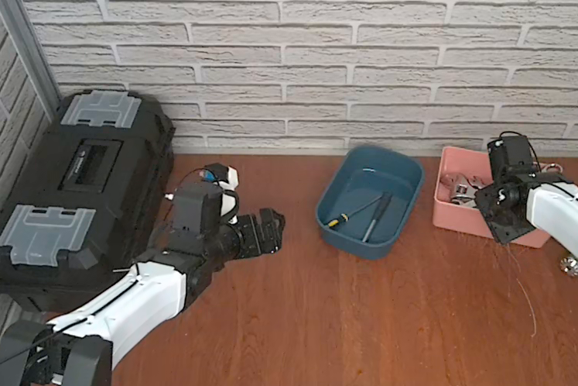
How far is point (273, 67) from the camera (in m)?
1.106
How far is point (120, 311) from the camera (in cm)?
54.7
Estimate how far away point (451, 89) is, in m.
1.145
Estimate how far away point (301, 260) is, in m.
1.061
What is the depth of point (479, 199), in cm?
96.4
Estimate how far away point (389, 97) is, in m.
1.162
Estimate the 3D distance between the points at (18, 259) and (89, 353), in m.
0.461
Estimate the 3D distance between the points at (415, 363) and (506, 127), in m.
0.581
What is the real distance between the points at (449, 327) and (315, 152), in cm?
49.1
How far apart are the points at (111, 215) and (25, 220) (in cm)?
12.9
